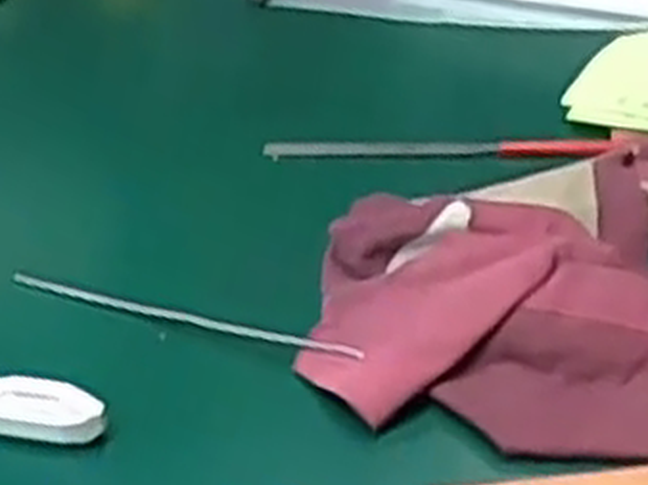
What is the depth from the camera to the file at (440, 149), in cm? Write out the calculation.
Edge pixels: (263, 149), (611, 149)
Physical span across the view ≈ 14.4 cm
Span in pixels = 611 - 263 = 348 px
Focal length ≈ 1290 px
Distance from the camera = focal length · physical span / span in pixels = 1290 · 14.4 / 348 = 53.4 cm
